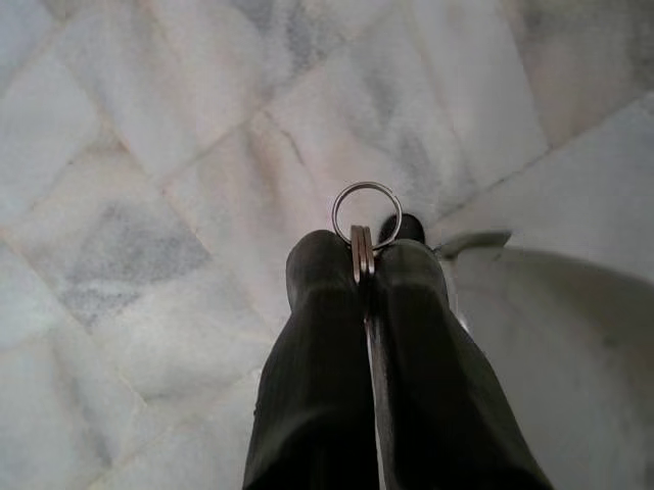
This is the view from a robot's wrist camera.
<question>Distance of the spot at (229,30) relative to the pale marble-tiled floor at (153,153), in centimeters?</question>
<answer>The real-world distance between the pale marble-tiled floor at (153,153) and the spot at (229,30) is approximately 21.3cm.</answer>
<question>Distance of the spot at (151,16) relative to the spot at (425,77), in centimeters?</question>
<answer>The real-world distance between the spot at (425,77) and the spot at (151,16) is approximately 40.8cm.</answer>
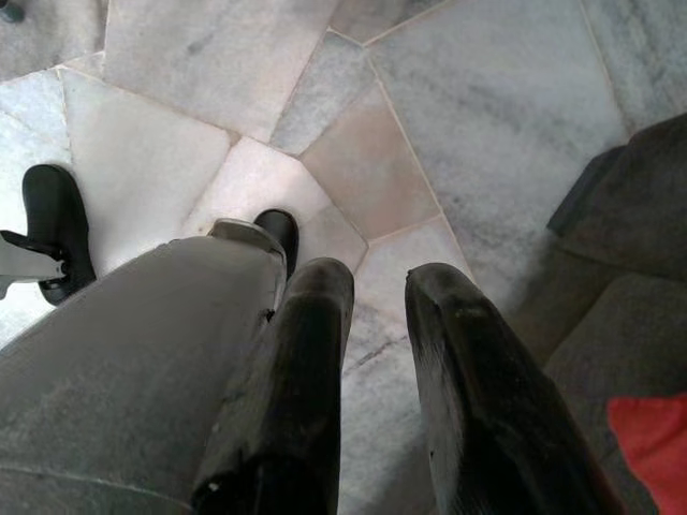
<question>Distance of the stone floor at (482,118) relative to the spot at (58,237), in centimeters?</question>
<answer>The real-world distance between the spot at (58,237) and the stone floor at (482,118) is approximately 61.1cm.</answer>
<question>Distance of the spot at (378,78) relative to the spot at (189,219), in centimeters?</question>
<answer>The real-world distance between the spot at (189,219) and the spot at (378,78) is approximately 32.9cm.</answer>
